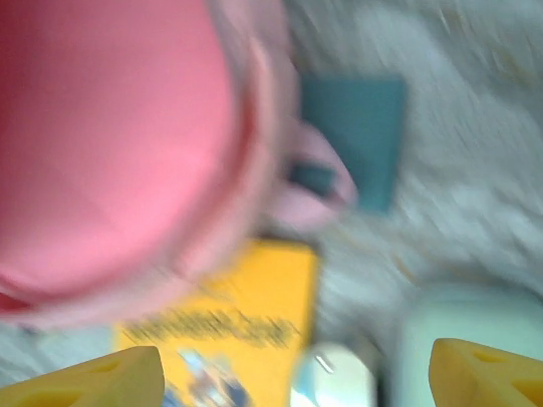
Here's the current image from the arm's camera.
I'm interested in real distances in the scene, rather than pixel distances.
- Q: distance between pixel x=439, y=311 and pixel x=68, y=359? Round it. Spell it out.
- Thirty centimetres.
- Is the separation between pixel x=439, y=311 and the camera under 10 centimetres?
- No.
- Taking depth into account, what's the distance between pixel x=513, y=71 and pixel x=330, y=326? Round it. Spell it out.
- Twenty centimetres.
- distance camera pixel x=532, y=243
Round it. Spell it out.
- Twenty-two centimetres.
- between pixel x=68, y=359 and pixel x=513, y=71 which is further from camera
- Pixel x=68, y=359.
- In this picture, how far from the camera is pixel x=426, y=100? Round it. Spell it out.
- Twenty-six centimetres.
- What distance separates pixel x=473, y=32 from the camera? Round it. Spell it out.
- Twenty-five centimetres.
